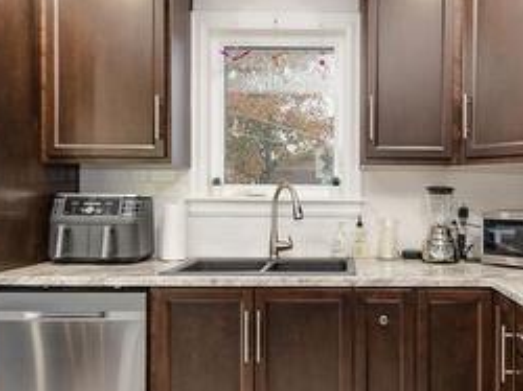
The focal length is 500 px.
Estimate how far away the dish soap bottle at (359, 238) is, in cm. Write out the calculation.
Opposite edges: (360, 213), (358, 258)
Actual size ≈ 23.2 cm
Size in the image = √((360 - 358)² + (258 - 213)²) = 45 px
Distance = focal length · actual size / size in the image = 500 · 23.2 / 45 = 257.8 cm
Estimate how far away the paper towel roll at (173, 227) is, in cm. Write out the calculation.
Opposite edges: (173, 201), (173, 261)
Actual size ≈ 30.6 cm
Size in the image = 261 - 201 = 60 px
Distance = focal length · actual size / size in the image = 500 · 30.6 / 60 = 255.0 cm
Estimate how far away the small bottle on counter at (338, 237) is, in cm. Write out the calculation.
Opposite edges: (340, 222), (340, 257)
Actual size ≈ 18.5 cm
Size in the image = 257 - 222 = 35 px
Distance = focal length · actual size / size in the image = 500 · 18.5 / 35 = 264.3 cm
